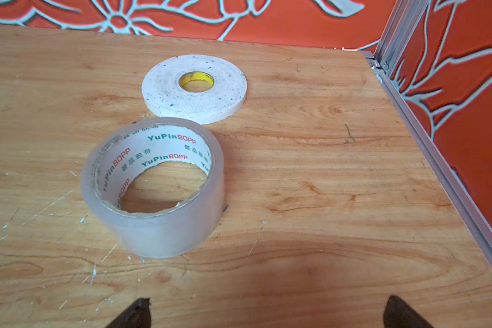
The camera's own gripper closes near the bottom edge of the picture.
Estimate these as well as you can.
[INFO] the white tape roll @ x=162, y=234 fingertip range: 9.4 centimeters.
